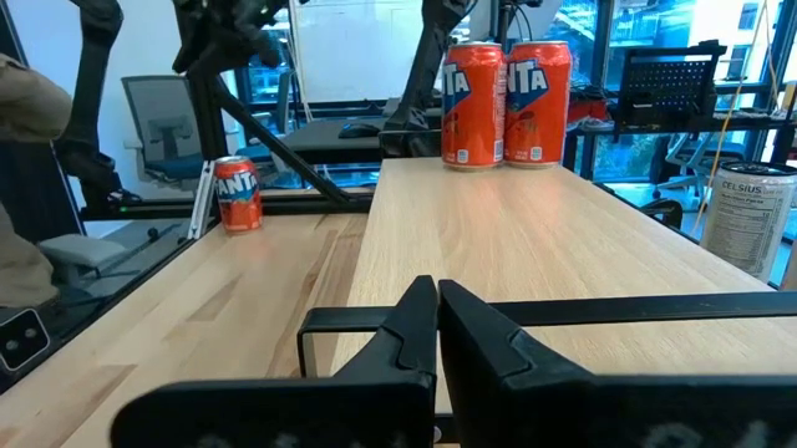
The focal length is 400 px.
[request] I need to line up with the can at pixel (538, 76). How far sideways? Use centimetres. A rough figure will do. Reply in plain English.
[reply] The side offset from the fingertips to the can at pixel (538, 76) works out to 12 cm to the right.
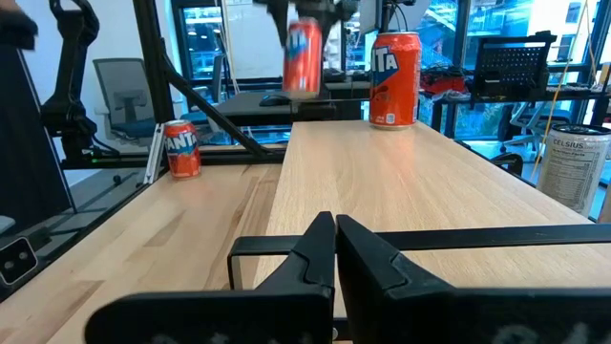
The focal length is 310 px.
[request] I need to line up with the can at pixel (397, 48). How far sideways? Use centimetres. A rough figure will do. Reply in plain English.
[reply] The side offset from the fingertips to the can at pixel (397, 48) works out to 10 cm to the right.
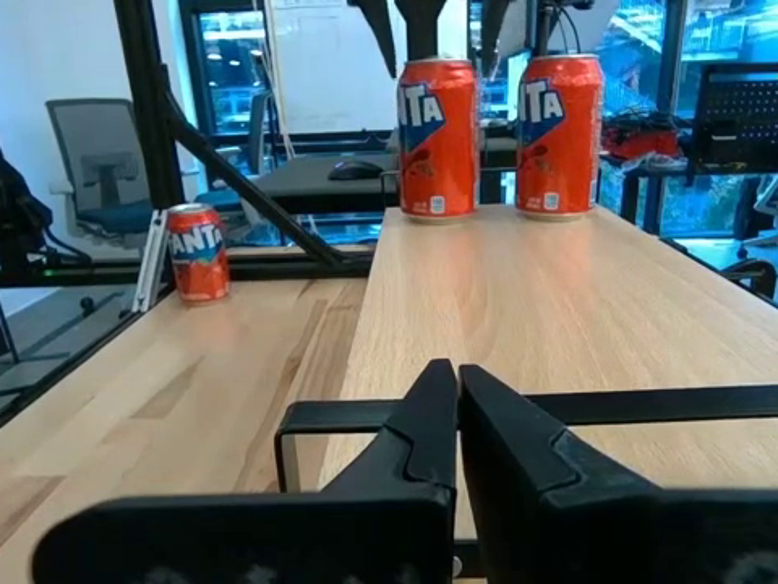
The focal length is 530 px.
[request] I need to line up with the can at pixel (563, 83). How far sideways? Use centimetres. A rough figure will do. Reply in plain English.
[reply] The side offset from the fingertips to the can at pixel (563, 83) works out to 10 cm to the right.
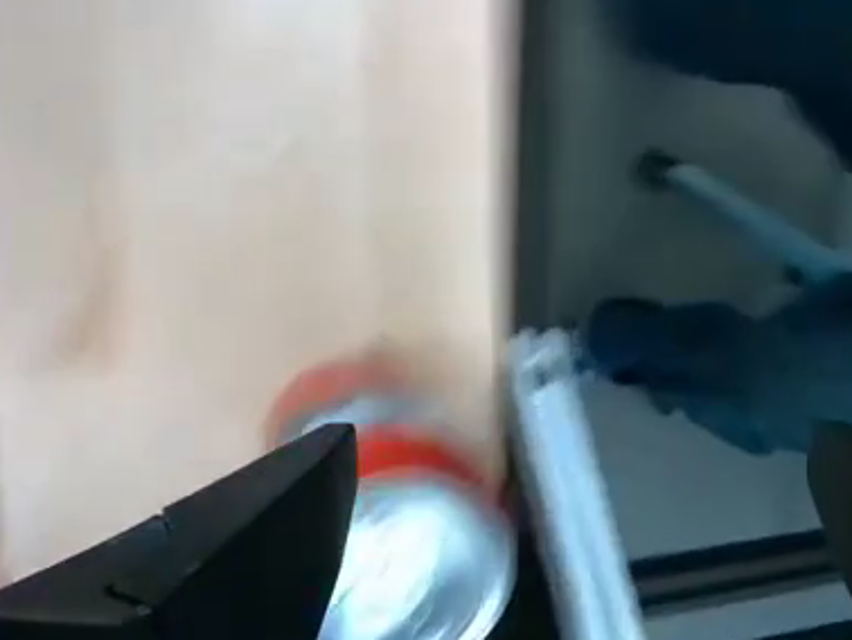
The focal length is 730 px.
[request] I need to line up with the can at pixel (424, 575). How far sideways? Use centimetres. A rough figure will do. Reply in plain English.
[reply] The side offset from the fingertips to the can at pixel (424, 575) works out to 4 cm to the left.
